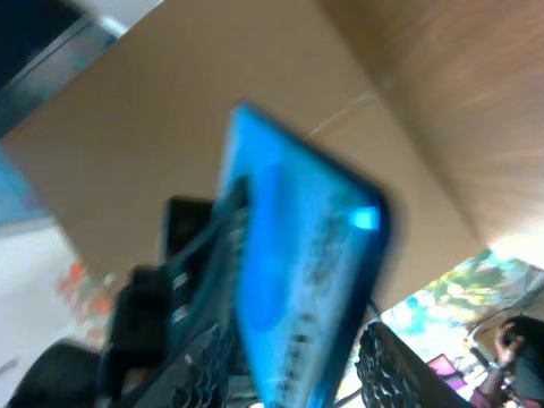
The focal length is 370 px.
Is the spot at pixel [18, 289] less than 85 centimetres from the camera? nope
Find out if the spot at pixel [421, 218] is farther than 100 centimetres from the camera nope
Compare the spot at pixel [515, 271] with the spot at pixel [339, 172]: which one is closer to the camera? the spot at pixel [339, 172]
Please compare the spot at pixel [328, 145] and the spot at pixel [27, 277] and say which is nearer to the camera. the spot at pixel [328, 145]
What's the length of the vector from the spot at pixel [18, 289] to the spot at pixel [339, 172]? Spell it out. two hundred thirty-seven centimetres
